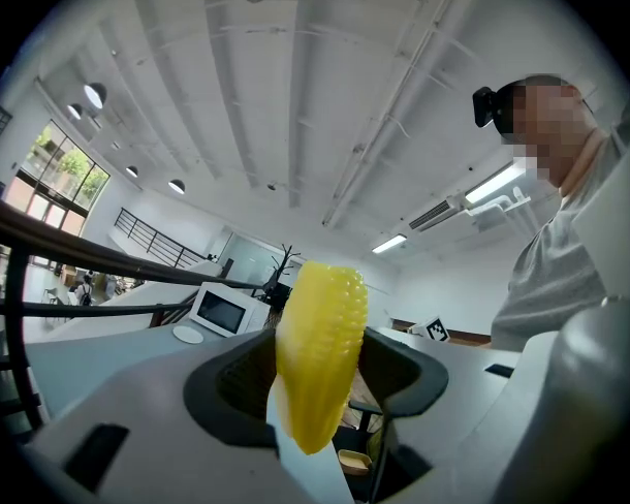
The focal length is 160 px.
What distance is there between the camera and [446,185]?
78.00 inches

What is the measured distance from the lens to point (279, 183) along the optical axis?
10.384 feet

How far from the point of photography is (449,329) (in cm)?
241.5

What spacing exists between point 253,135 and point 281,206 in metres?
2.376

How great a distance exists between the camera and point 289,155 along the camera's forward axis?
9.276 ft

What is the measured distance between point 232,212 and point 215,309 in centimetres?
475.8

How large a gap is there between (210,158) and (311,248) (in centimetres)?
431.4

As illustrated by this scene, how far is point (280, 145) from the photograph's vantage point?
2900 millimetres

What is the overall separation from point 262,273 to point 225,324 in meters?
4.992

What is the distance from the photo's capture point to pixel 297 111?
6.578ft

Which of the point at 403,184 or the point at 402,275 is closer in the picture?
the point at 403,184

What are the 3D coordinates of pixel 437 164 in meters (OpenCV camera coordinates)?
(1.815, -1.311, 1.802)

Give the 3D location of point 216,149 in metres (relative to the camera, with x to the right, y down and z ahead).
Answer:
(-2.708, -2.843, 3.449)

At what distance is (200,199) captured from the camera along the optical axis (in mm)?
4652

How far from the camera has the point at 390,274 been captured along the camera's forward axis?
486.1 cm

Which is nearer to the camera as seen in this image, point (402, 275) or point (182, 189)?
point (182, 189)

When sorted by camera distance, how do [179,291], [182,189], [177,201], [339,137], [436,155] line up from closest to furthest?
[436,155]
[339,137]
[179,291]
[182,189]
[177,201]
